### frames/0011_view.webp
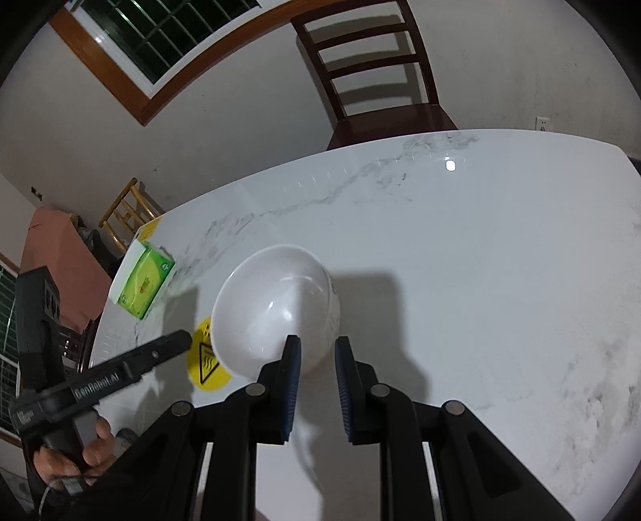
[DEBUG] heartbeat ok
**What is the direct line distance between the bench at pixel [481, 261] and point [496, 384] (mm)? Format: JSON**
{"estimate_mm": 108}

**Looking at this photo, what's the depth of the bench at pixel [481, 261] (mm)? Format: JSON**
{"estimate_mm": 186}

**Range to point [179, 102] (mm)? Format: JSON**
{"estimate_mm": 727}

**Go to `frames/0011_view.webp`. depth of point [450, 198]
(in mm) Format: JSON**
{"estimate_mm": 229}

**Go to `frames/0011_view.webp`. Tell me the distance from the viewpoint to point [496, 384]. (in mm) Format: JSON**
{"estimate_mm": 137}

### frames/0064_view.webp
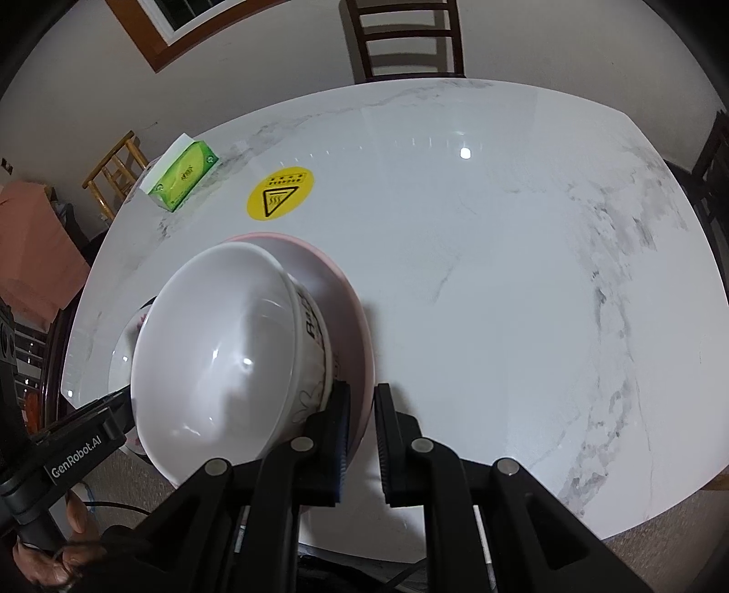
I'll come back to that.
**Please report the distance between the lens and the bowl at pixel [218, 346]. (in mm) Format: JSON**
{"estimate_mm": 157}

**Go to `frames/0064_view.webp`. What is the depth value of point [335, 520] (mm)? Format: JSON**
{"estimate_mm": 185}

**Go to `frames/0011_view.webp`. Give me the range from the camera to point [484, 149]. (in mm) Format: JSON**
{"estimate_mm": 236}

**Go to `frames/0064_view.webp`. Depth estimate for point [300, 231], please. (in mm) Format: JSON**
{"estimate_mm": 296}

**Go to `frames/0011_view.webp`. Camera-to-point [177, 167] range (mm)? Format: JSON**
{"estimate_mm": 1049}

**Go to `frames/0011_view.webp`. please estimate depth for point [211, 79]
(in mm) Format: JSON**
{"estimate_mm": 652}

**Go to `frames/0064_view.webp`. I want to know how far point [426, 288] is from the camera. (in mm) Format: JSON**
{"estimate_mm": 238}

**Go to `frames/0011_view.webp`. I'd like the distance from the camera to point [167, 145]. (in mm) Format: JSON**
{"estimate_mm": 923}

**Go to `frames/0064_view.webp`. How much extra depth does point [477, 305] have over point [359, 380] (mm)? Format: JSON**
{"estimate_mm": 96}

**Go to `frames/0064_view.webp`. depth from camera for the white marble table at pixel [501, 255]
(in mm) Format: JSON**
{"estimate_mm": 232}

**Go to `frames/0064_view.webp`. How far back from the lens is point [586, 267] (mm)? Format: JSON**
{"estimate_mm": 206}

